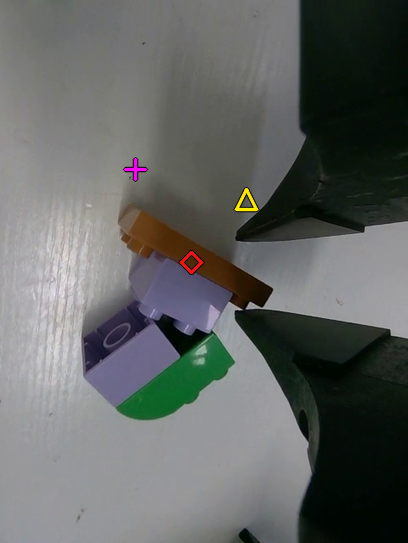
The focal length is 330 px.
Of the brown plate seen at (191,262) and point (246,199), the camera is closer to the brown plate seen at (191,262).
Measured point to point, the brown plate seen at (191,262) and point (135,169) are 4.9 centimetres apart.
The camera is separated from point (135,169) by 13.8 centimetres.
